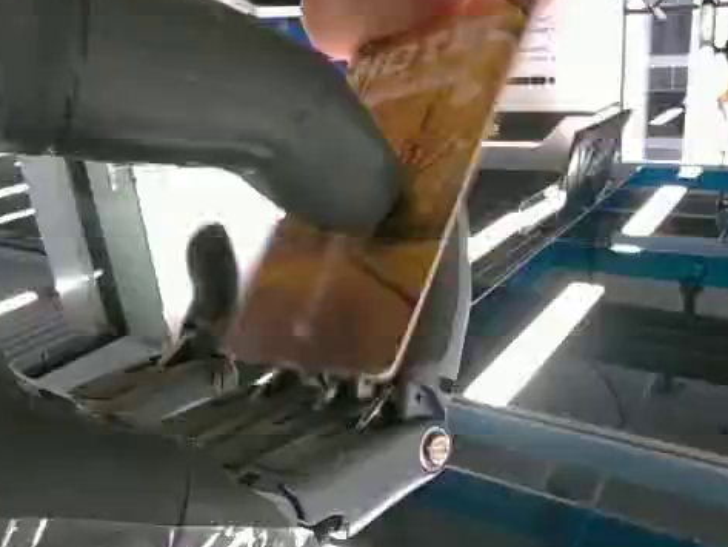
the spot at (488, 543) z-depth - 2.267 meters
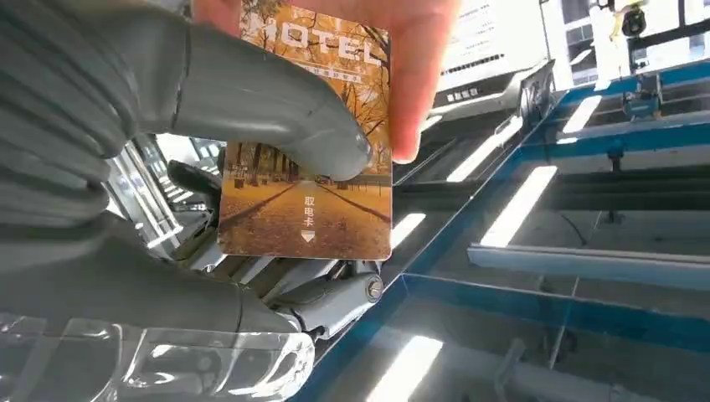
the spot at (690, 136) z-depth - 2.962 meters
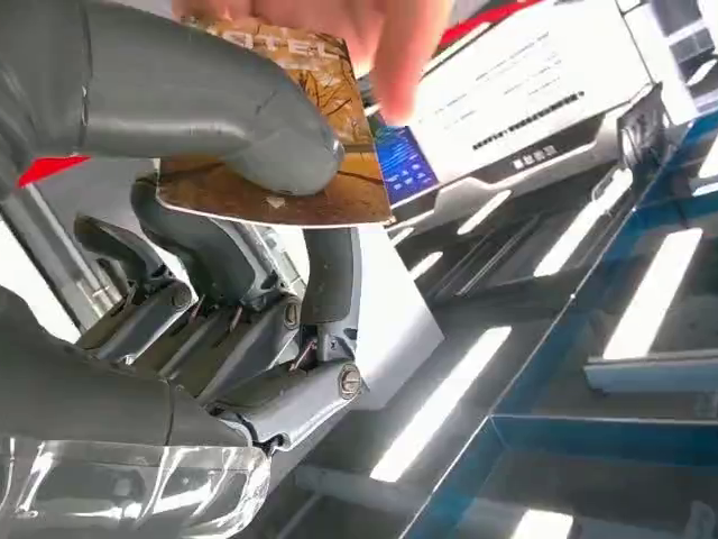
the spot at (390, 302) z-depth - 3.693 meters
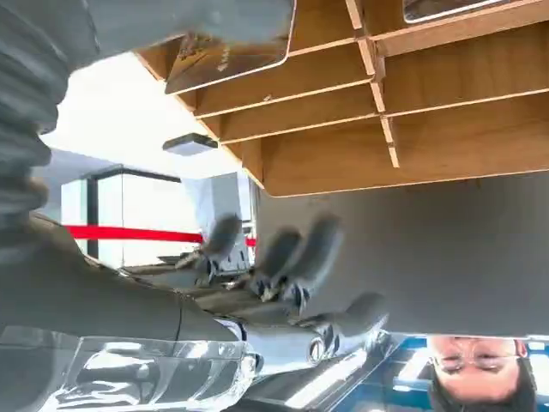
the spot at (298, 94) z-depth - 0.178 meters
